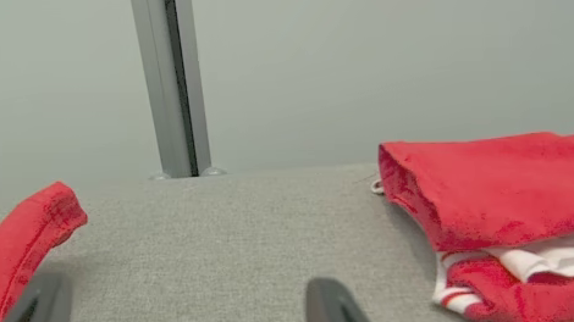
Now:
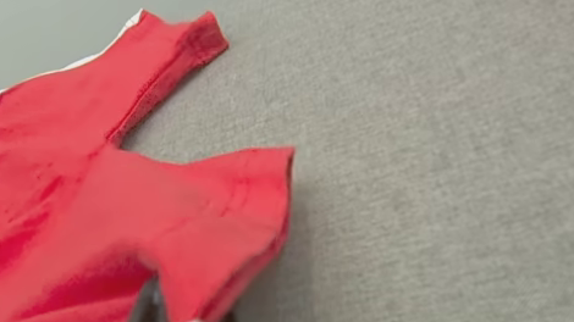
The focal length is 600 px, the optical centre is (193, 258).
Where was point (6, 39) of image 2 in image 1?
out of view
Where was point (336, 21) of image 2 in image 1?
[248, 258]
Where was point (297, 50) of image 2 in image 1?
[211, 273]
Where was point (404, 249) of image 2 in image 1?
out of view
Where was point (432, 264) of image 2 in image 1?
out of view
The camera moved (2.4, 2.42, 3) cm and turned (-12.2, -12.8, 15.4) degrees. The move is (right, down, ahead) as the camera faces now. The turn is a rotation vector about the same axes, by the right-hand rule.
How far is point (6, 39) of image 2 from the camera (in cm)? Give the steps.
Same point in image 1: out of view, so can't triangulate
Estimated depth ≈ 75.9 cm
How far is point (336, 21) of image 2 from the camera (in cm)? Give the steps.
Same point in image 1: (248, 258)
Lens distortion: small
Corrected for the turn = (248, 258) rotated by (12.2, 12.8, -15.4) degrees = (370, 91)
Disparity in y = 91 - 21 = 70 px
Pixels from centre = 91 - 258 = -167 px
Depth = (focal length · move down - pixels from centre · move ahead) / disparity = (600 · 2.42 - (-167) · 3) / 70 = (1452 - (-501)) / 70 = 1953 / 70 = 27.9 cm
